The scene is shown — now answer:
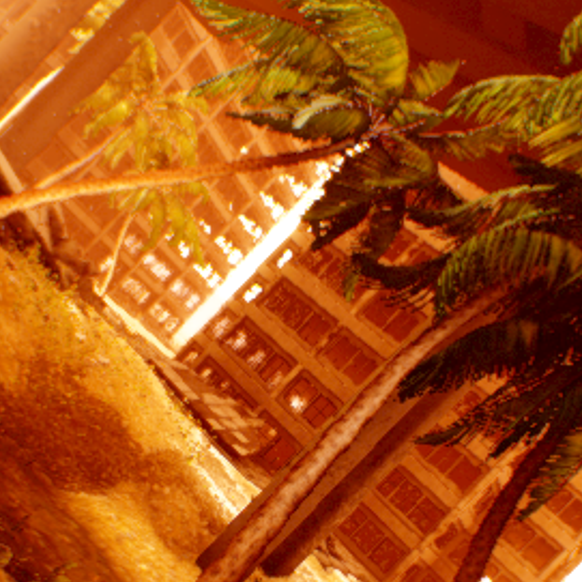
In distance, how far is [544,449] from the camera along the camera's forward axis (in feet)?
34.8

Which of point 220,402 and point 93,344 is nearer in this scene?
point 93,344

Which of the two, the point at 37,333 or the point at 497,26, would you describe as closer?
the point at 37,333

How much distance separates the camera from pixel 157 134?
36.0 metres

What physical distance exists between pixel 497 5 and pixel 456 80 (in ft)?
16.2

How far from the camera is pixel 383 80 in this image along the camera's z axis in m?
13.0

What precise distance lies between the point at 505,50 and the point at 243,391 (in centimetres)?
2041

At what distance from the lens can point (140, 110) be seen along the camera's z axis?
36812 mm

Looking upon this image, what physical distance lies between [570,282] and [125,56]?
31.5 metres

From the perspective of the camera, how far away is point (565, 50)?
10.2 metres

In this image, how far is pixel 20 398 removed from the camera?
16.4 meters

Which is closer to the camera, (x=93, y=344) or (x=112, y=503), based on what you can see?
(x=112, y=503)

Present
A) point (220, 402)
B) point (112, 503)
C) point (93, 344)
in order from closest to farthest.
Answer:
point (112, 503) → point (93, 344) → point (220, 402)

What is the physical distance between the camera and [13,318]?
1735cm

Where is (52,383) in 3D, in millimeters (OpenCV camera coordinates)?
(-6369, 2592, 18157)

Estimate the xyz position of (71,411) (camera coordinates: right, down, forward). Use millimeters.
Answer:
(-6062, 3437, 18638)

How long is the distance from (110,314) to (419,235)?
1914 centimetres

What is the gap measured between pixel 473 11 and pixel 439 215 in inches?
525

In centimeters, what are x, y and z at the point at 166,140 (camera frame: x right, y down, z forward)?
(-561, -624, 3301)

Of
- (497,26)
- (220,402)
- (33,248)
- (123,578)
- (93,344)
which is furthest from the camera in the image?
(220,402)

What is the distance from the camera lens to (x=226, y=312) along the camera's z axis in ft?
150

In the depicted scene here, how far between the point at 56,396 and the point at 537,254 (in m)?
13.3

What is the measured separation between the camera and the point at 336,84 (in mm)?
14149
